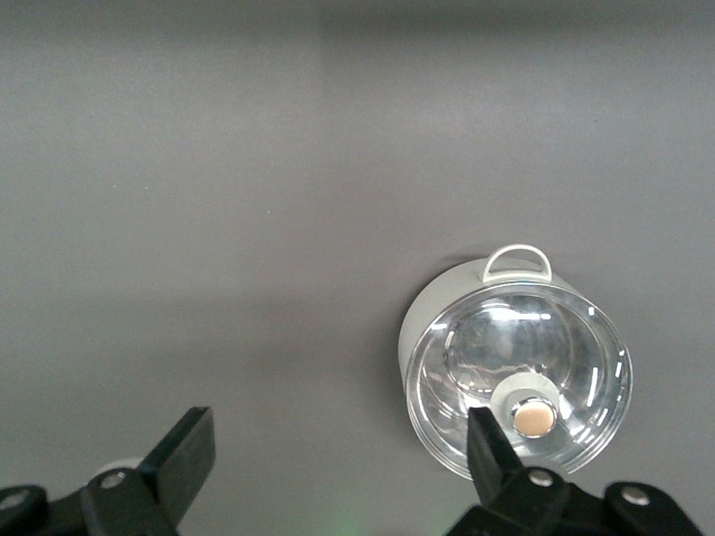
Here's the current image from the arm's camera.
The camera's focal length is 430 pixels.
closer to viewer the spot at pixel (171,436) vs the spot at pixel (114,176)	the spot at pixel (171,436)
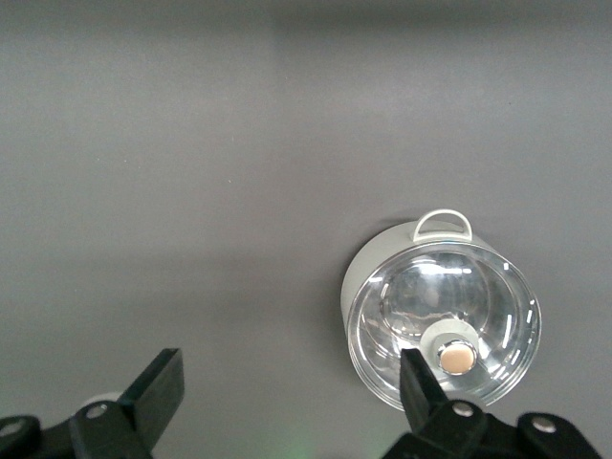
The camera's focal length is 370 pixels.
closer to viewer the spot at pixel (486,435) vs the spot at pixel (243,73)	the spot at pixel (486,435)
